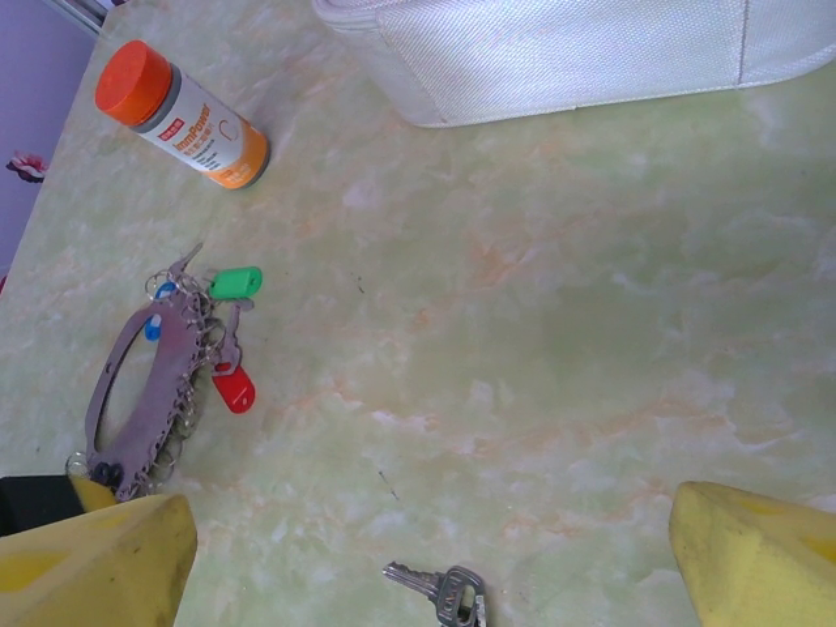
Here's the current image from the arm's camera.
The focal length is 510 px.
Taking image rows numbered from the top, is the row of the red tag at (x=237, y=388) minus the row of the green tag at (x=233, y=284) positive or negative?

positive

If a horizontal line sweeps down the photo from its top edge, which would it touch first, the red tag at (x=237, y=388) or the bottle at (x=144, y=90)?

the bottle

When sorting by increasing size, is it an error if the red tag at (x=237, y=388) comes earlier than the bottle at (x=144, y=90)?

no

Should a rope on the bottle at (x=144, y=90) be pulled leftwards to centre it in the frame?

no

